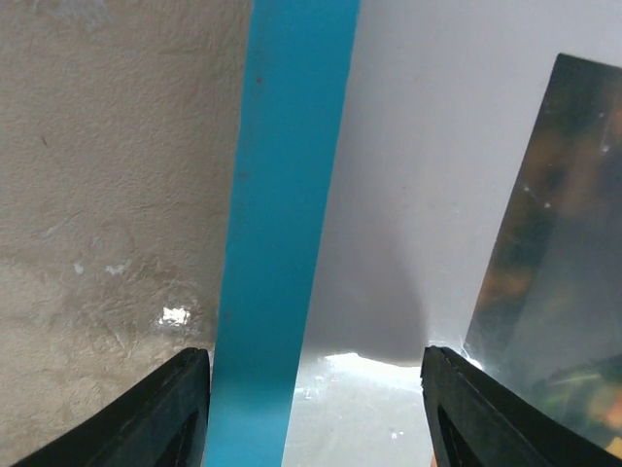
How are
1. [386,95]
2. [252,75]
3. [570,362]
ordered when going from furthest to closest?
[570,362] > [386,95] > [252,75]

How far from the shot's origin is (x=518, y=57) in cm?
9.2

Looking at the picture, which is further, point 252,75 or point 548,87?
point 548,87

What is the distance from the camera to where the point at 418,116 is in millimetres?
94

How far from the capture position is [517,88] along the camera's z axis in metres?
0.094

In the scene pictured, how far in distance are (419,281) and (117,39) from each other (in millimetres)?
97

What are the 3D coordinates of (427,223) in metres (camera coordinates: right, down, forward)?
(0.031, -0.003, 0.102)

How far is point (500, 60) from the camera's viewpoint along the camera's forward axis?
0.092 metres

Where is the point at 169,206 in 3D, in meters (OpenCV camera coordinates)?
(-0.036, -0.007, 0.097)

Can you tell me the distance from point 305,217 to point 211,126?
3.5 cm

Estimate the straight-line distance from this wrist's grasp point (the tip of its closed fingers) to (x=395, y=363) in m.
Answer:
0.031

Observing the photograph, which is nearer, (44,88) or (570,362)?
(44,88)

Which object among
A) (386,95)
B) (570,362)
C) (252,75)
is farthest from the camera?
(570,362)

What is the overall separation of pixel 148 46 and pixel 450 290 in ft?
0.327

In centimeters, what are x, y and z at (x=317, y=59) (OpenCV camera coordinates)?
(0.1, -3.3, 7.2)

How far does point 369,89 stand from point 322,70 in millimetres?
24

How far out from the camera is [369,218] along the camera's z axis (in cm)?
10.1

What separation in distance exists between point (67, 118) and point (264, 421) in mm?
88

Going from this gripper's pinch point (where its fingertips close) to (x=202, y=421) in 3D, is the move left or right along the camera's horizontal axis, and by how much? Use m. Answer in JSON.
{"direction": "left", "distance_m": 0.029}

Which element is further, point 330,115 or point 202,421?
point 202,421

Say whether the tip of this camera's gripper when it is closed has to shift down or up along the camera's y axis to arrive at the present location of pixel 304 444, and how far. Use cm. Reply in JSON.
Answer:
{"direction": "down", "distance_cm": 3.3}

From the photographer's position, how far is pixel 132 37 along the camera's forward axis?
85 mm

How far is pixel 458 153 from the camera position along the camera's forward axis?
9.8 centimetres

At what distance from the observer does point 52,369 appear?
10.8 centimetres

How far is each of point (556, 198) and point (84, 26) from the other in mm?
125

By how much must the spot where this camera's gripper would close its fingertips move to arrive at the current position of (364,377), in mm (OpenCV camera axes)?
(15, 9, 20)

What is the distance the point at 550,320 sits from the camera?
113mm
